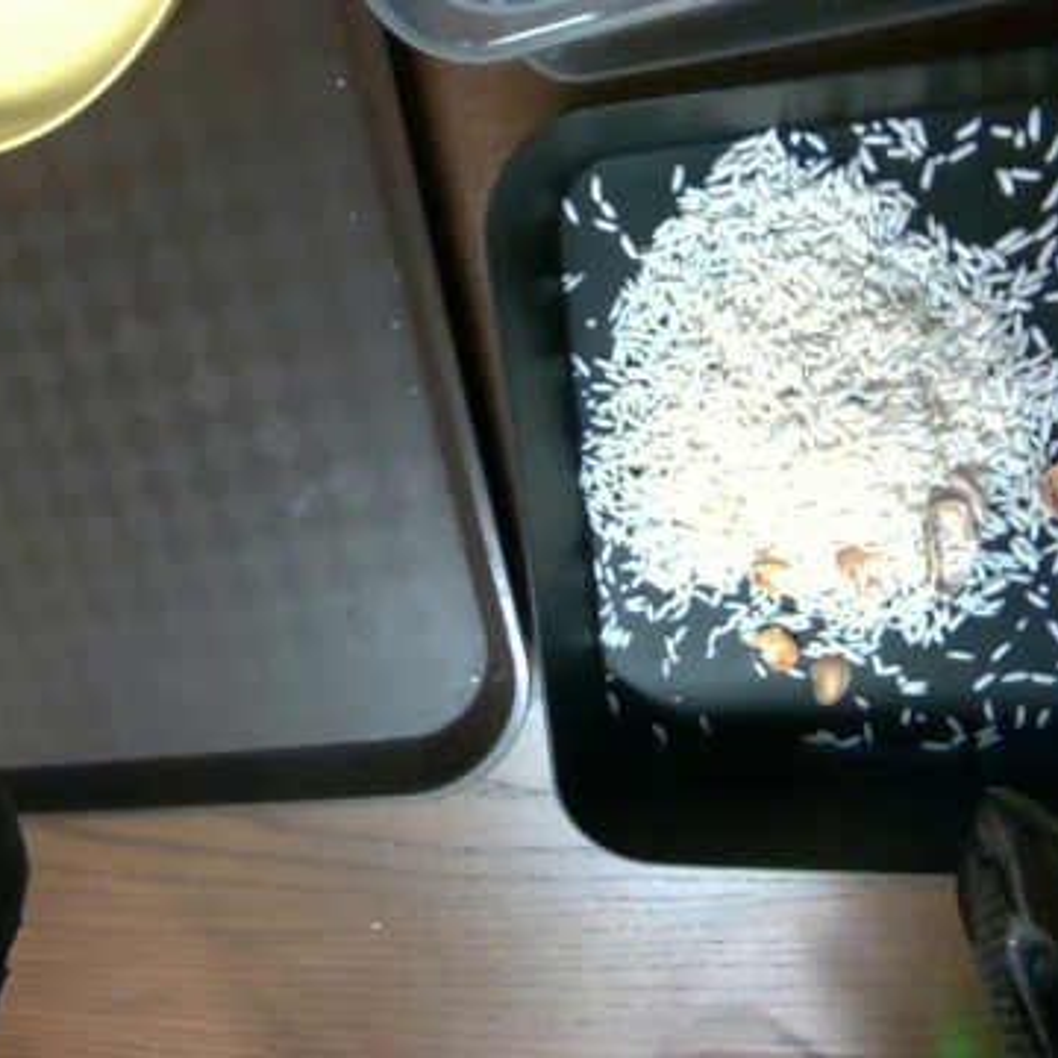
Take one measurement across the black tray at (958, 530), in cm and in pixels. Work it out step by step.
True span ~ 19.0 cm
Edges: (958, 63), (958, 844)
Span in pixels = 844 - 63 = 781 px
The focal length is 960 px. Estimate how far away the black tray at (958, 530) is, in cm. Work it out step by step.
Distance from the camera = focal length * true span / span in pixels = 960 * 19.0 / 781 = 23.4 cm
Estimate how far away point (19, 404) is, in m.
0.292
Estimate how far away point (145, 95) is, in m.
0.250
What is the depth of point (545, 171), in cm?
22.5
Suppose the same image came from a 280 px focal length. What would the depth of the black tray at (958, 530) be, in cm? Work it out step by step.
Distance from the camera = focal length * true span / span in pixels = 280 * 19.0 / 781 = 6.8 cm
